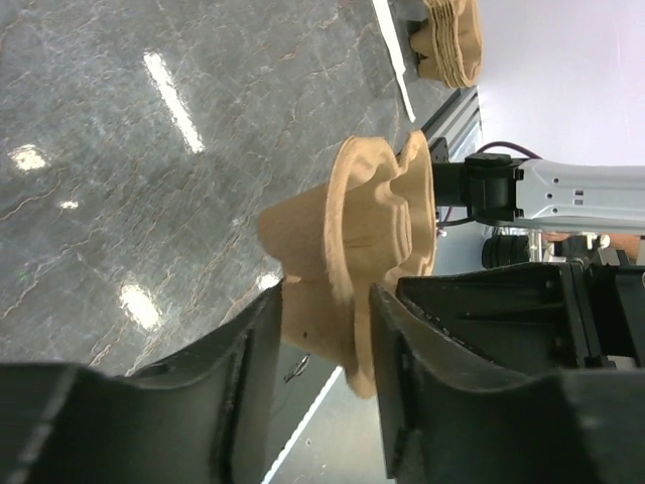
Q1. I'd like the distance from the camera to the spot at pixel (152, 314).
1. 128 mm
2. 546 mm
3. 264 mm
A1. 3

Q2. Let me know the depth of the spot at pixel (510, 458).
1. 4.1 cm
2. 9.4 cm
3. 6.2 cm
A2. 1

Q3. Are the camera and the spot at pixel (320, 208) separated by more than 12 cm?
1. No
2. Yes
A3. 2

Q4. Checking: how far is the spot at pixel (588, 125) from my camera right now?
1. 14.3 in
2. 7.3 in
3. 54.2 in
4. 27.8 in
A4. 4

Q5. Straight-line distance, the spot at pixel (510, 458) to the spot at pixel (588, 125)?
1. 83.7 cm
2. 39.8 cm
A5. 1

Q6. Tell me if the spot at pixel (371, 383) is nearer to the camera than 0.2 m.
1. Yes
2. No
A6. 1

